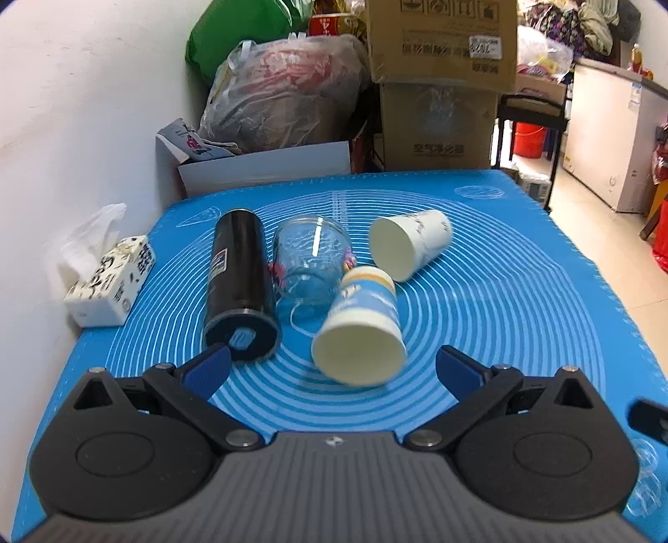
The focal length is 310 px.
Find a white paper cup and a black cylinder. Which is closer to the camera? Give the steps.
White paper cup: pixel (402, 242), depth ≈ 30.3 cm
Black cylinder: pixel (240, 319), depth ≈ 23.6 cm
Depths: 23.6 < 30.3
Answer: black cylinder
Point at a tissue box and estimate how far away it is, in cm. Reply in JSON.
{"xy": [103, 300], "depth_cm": 28.7}
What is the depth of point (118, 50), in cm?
34.5
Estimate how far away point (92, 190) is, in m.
0.356
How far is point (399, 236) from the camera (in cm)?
30.3
